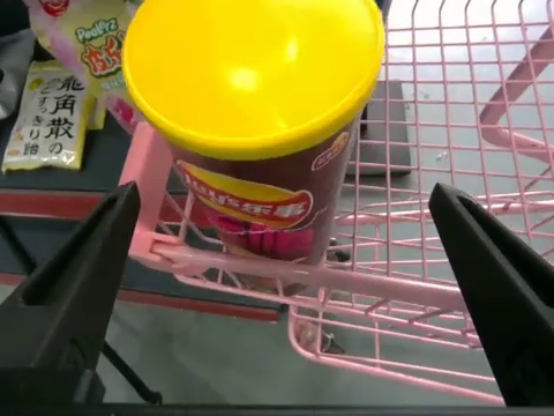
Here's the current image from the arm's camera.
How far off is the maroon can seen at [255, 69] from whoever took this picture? Looks like 3.5 inches.
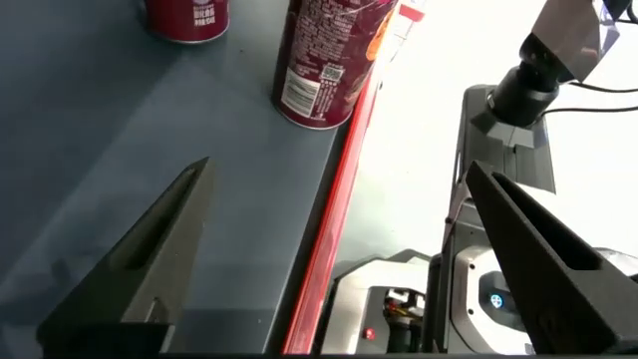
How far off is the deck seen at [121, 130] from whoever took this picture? Looks like 8.4 inches.
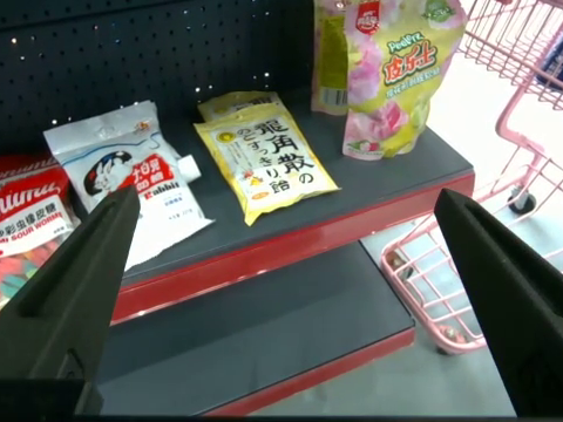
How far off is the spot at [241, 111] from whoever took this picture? Looks like 22.7 inches.
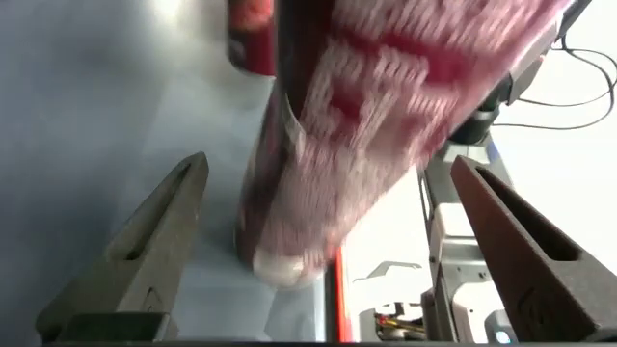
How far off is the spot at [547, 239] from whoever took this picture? Looks like 3.4 inches.
